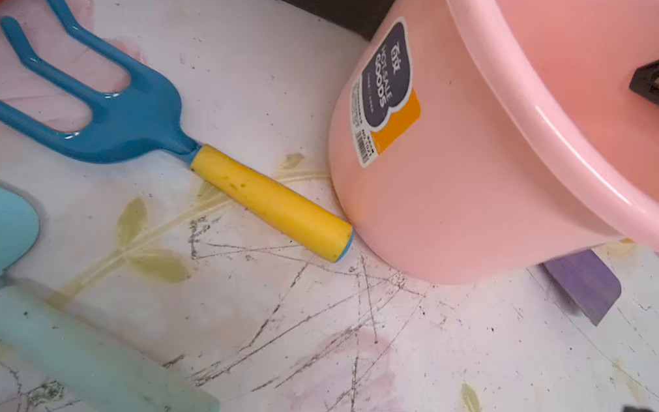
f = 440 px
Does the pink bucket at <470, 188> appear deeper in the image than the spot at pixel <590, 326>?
no
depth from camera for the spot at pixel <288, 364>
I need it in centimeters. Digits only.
25.7
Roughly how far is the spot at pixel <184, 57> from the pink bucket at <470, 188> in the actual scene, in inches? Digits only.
8.5
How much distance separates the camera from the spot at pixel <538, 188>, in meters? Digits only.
0.167
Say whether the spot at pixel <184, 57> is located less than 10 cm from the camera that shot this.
no
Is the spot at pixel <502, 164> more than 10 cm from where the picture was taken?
yes
